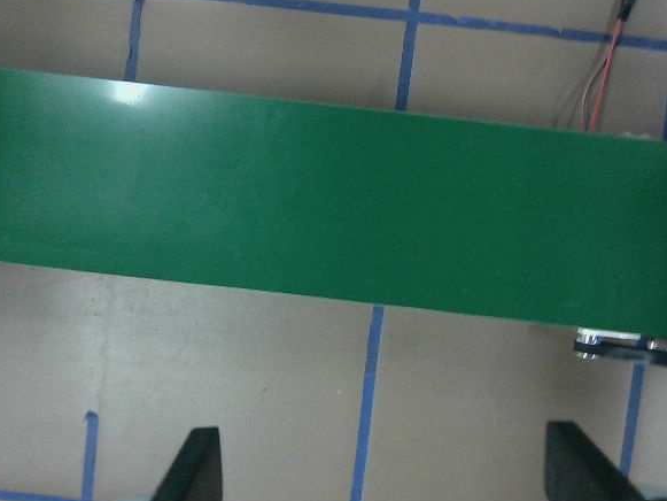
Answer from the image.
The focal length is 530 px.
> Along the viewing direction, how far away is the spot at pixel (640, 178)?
39.4 centimetres
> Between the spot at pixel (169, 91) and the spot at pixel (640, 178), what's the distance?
36.3 centimetres
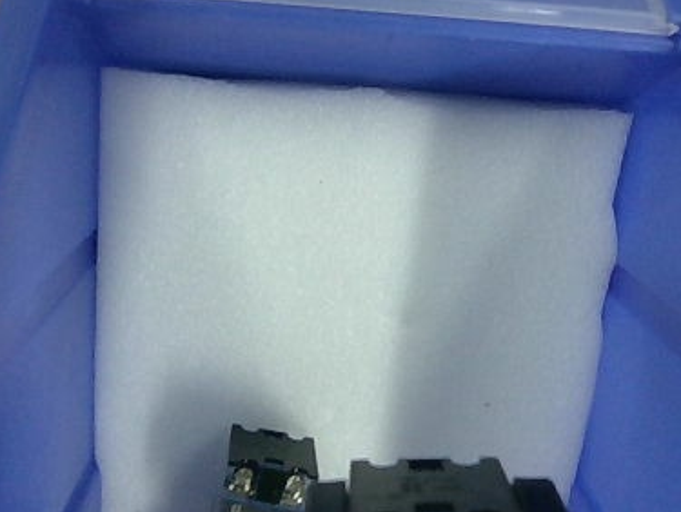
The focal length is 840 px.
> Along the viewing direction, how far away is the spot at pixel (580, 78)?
25.2 centimetres
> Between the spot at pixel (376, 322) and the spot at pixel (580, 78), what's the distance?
10.4 centimetres
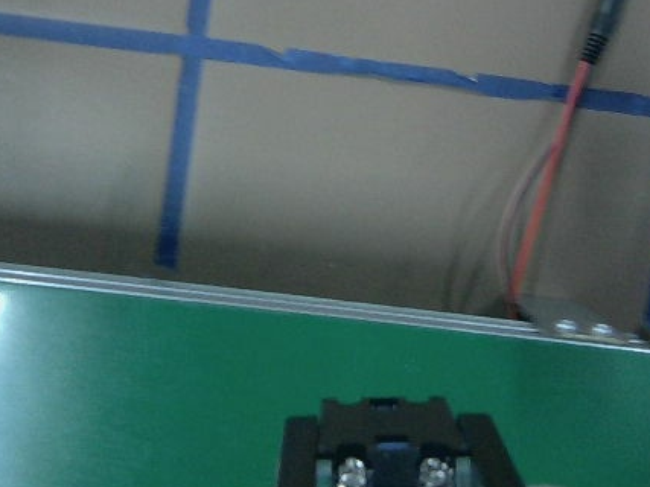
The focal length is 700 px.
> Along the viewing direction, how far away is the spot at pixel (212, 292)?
27.5 centimetres
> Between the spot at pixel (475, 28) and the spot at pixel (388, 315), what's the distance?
14.2 centimetres
